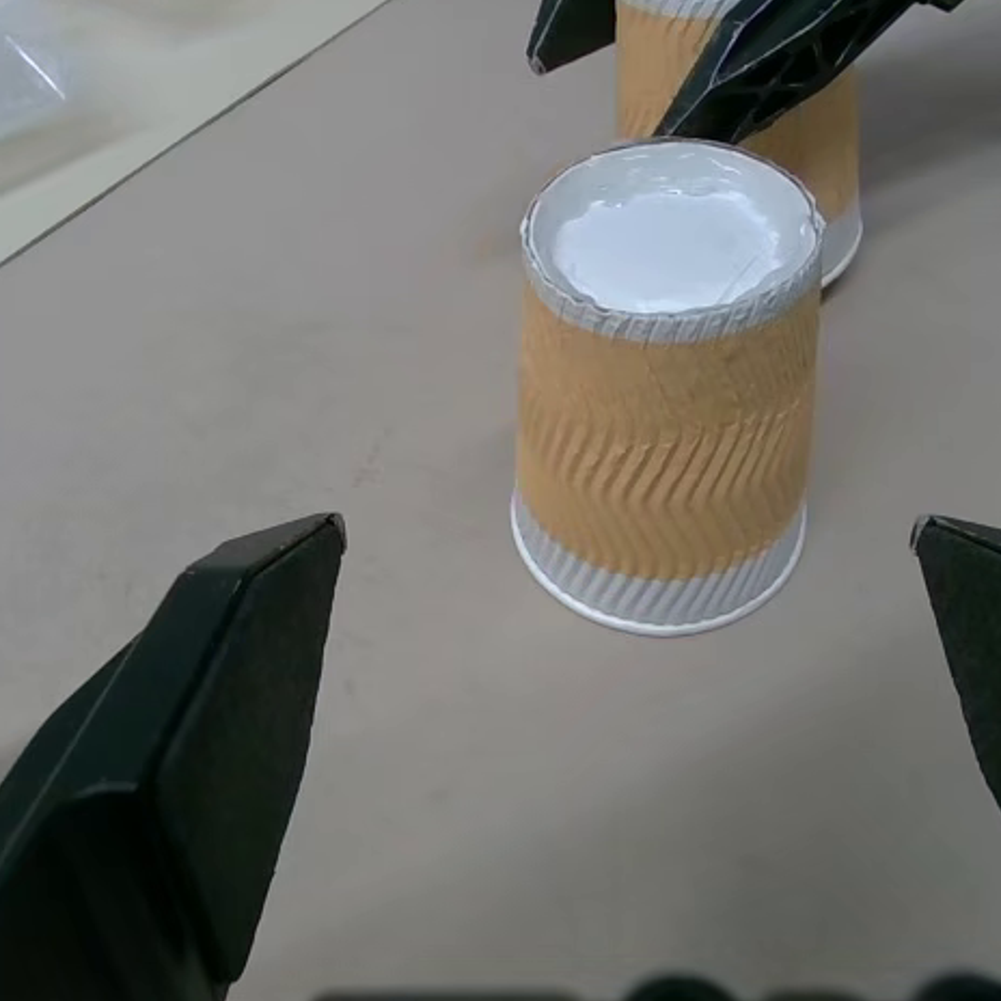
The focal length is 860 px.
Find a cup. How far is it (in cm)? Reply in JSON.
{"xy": [669, 249], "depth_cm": 15.6}
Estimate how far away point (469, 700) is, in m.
0.196
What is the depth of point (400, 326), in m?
0.267
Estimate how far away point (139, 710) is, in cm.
6.2
